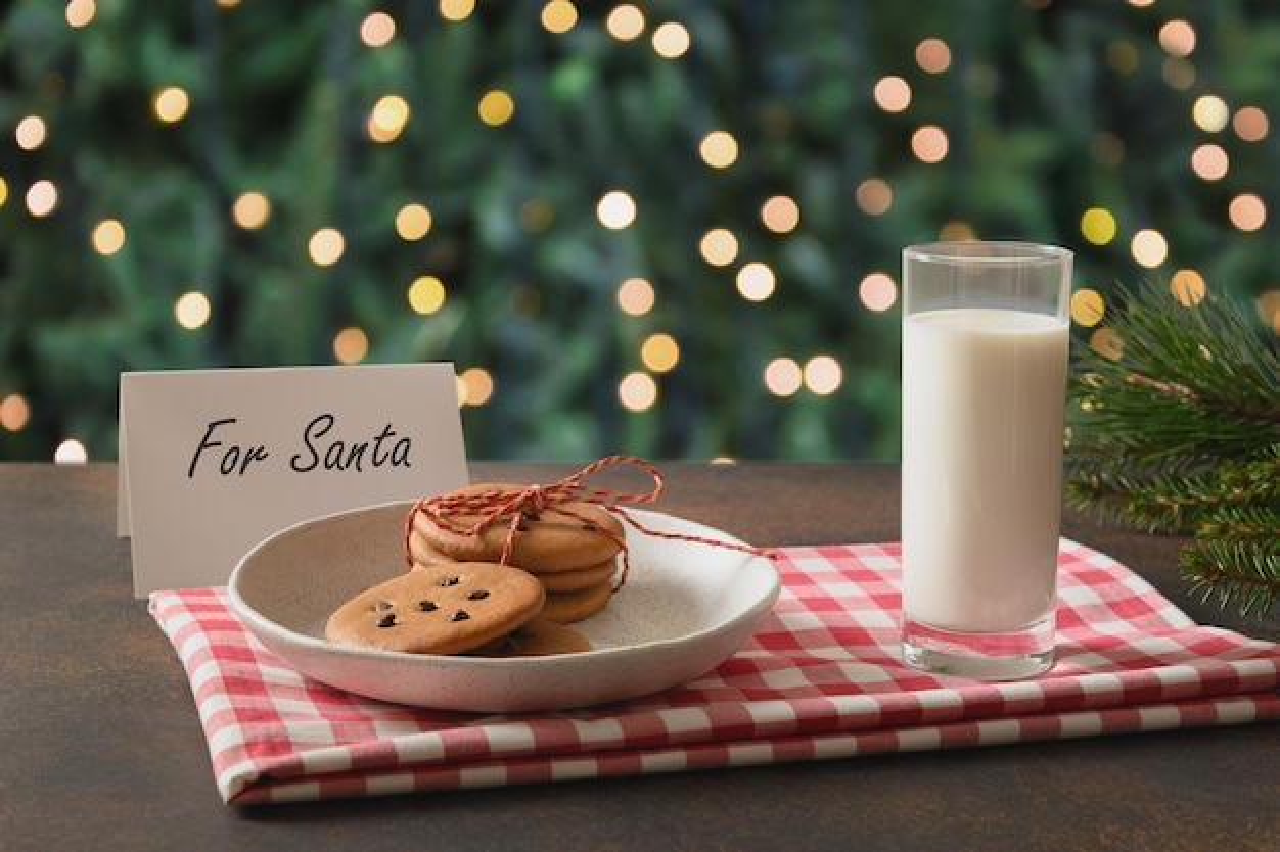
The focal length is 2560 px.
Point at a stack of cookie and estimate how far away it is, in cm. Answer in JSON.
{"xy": [534, 548], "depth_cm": 85.5}
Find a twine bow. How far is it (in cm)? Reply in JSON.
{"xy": [553, 499], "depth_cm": 88.3}
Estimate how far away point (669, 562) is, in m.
0.93
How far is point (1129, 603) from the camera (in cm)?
92.4
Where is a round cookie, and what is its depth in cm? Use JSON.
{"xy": [438, 609], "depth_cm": 81.2}
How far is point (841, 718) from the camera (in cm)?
79.8
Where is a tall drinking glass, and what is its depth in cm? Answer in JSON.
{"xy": [980, 454], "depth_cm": 84.4}
